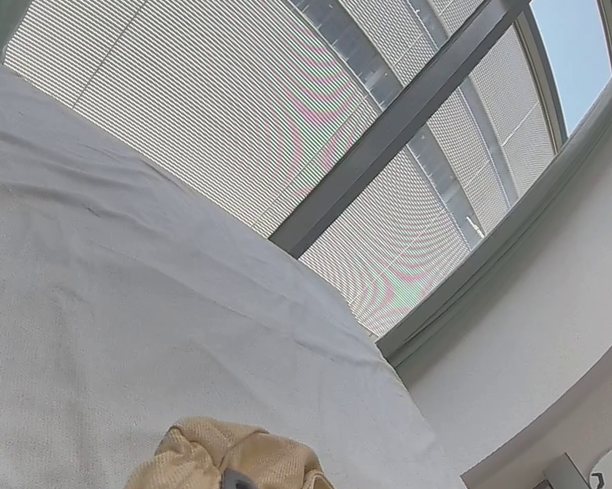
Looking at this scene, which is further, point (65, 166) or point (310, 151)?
point (310, 151)

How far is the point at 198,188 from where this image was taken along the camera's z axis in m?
1.302

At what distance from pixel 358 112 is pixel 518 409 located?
5.327ft

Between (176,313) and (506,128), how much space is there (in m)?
1.935

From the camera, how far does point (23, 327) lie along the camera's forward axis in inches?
9.20

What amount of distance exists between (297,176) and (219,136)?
38.6 centimetres

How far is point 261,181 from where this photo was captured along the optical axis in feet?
4.689

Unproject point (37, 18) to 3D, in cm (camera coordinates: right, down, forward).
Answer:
(-70.2, -68.5, 74.2)

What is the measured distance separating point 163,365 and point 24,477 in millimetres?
204

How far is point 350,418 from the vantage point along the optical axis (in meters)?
0.644

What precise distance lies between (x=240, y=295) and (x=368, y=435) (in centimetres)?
37.9

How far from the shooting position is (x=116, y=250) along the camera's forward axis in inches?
18.04

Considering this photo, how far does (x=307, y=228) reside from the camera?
1.533m

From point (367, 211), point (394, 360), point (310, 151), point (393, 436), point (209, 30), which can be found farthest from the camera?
point (394, 360)

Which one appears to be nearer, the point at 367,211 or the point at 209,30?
the point at 209,30

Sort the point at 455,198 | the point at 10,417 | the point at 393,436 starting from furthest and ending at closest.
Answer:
the point at 455,198 → the point at 393,436 → the point at 10,417

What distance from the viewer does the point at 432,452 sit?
924 mm

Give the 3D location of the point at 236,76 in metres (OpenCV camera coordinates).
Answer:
(-0.212, -0.578, 1.160)

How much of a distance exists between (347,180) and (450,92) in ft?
1.910

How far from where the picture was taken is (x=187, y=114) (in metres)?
1.139

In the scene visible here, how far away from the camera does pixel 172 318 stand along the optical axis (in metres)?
0.436

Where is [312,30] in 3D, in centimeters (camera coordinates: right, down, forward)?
(5.4, -76.0, 121.4)
